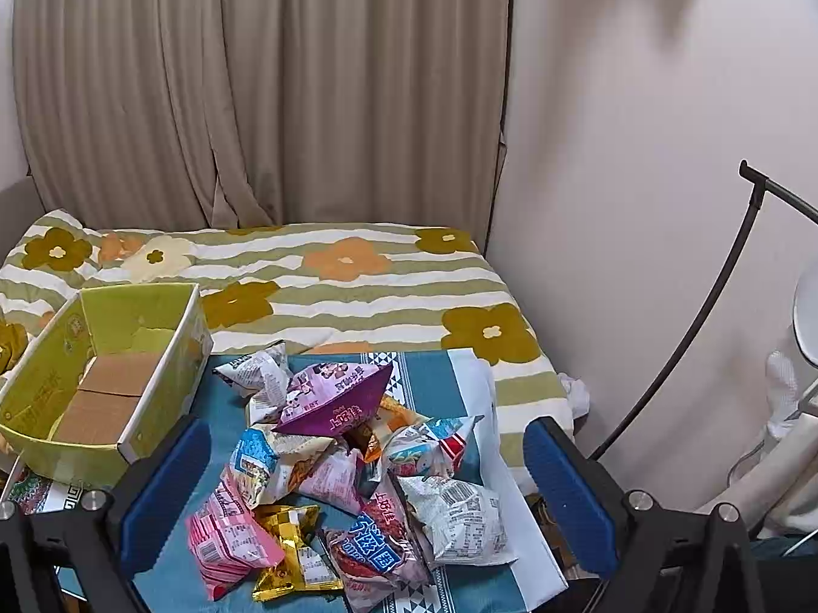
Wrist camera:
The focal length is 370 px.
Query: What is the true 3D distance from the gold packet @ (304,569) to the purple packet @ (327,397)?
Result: 18.3 centimetres.
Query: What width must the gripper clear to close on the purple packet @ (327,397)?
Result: 10.3 centimetres.
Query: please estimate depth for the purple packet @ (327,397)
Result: 38.6 centimetres.
